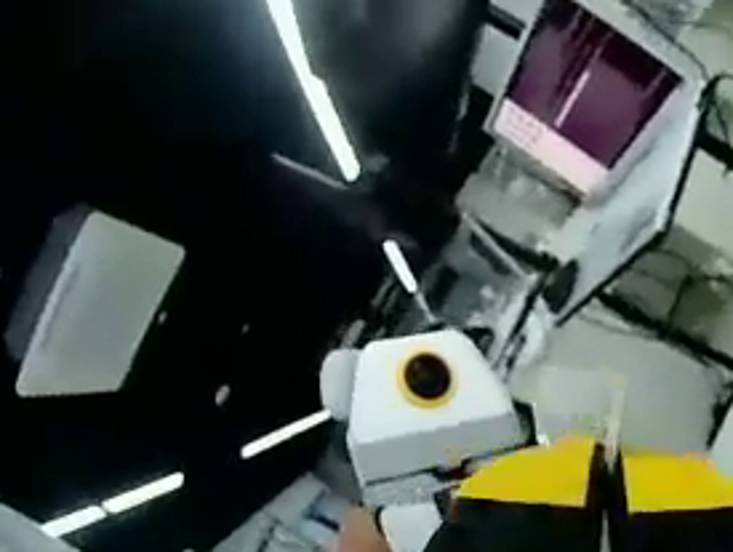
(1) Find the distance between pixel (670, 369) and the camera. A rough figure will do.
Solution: 163 cm
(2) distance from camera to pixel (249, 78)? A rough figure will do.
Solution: 302 cm
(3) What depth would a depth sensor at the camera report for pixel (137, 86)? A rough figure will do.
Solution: 245 cm
